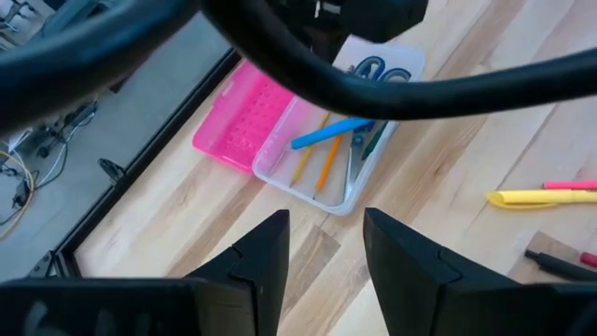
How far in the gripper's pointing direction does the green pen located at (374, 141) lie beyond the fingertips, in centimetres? approx. 24.6 cm
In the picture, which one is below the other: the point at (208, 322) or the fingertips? the point at (208, 322)
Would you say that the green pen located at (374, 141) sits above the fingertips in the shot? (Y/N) Y
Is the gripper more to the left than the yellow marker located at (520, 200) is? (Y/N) Y
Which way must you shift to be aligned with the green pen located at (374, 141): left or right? right
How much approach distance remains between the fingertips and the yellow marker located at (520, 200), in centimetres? approx. 14.2 cm
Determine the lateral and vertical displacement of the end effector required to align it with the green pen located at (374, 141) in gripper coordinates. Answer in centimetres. 7.5 cm right, 3.2 cm down
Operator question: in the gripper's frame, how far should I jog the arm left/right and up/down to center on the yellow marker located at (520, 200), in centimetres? 18.3 cm right, 5.8 cm down
